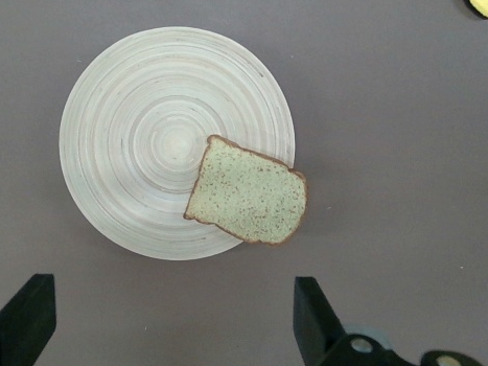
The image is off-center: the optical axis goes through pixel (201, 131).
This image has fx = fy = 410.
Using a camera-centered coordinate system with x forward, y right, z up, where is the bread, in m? [0.508, 0.058, -0.077]
